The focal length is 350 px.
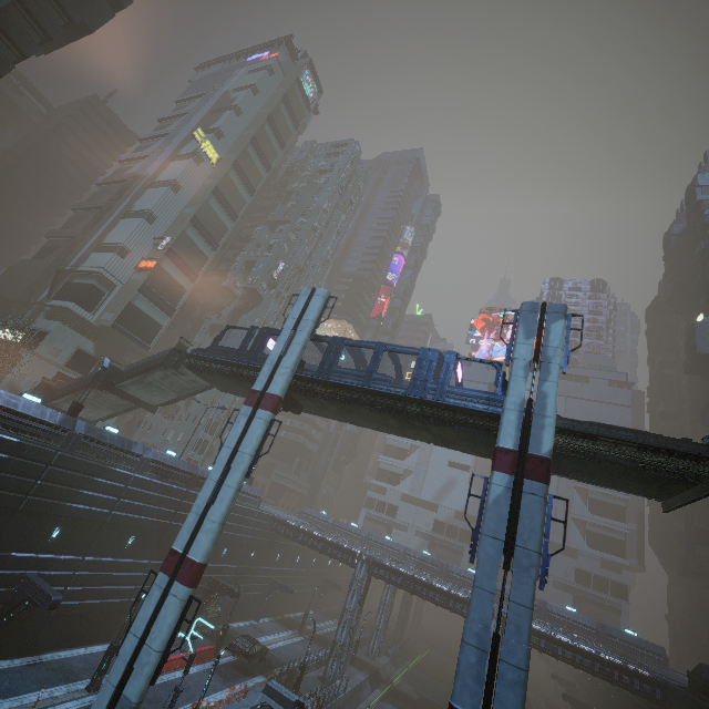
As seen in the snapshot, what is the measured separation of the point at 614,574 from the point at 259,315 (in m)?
75.8

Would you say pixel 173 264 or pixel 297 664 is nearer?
pixel 297 664

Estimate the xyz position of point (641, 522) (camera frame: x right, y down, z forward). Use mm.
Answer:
(53826, 31424, 66375)

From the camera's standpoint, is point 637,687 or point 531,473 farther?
point 637,687

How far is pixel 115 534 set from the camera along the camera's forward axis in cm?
2712

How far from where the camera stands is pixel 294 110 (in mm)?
63062

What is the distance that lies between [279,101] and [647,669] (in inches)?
3291

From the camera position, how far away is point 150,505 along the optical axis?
29234 mm

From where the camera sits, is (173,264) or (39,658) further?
(173,264)

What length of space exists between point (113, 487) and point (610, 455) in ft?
103

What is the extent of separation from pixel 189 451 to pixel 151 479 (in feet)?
70.3

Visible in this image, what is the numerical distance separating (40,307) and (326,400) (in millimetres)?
40935

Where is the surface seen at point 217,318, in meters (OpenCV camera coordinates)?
(-24.12, -6.35, 62.50)

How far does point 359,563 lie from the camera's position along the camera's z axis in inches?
1534

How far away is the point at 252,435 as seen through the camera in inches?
781

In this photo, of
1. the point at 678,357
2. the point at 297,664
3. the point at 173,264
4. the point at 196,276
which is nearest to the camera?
the point at 297,664

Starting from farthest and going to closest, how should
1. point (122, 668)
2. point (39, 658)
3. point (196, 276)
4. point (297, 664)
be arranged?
point (196, 276), point (297, 664), point (39, 658), point (122, 668)

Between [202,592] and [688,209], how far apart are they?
334 ft

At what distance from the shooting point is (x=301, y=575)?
53688mm

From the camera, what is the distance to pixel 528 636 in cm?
1212

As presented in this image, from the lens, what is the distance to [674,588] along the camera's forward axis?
61.7m

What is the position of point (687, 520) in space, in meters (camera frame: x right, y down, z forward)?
(51.09, 25.42, 54.41)

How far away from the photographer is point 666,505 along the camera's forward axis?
56.2 ft
